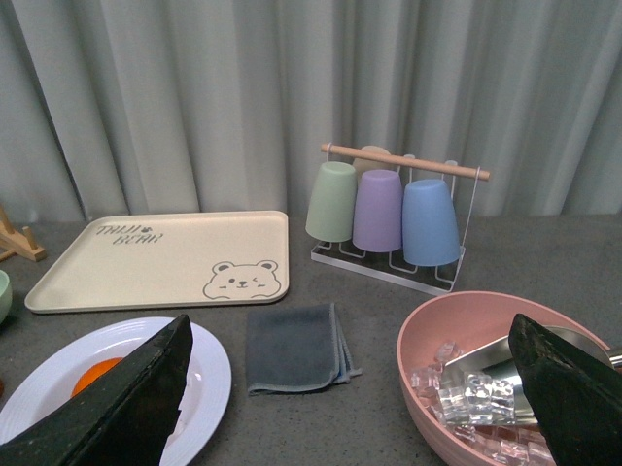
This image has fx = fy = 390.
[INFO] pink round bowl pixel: (428, 335)
